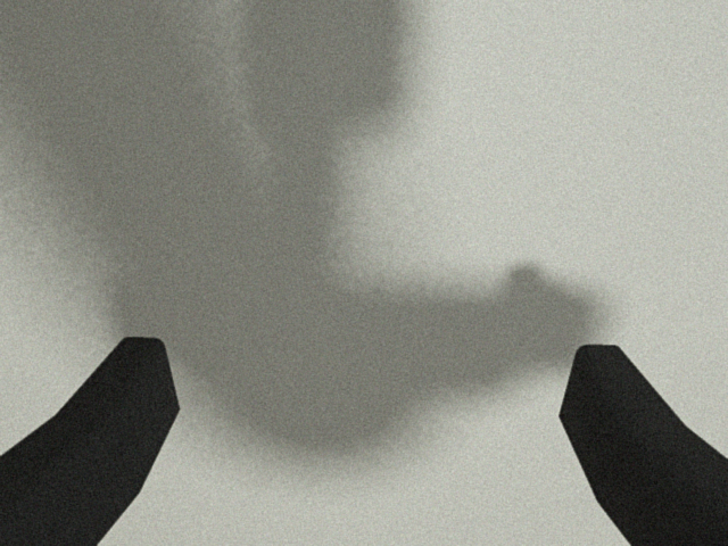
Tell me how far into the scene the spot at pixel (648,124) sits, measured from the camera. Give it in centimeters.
About 11.3 cm.

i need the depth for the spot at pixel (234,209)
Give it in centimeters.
12.9 cm, roughly.

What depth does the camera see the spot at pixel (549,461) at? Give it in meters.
I'd say 0.172 m.

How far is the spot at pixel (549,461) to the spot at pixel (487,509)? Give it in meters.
The distance is about 0.034 m.

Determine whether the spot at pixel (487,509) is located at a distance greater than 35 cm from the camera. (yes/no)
No

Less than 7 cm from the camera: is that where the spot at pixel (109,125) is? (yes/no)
No

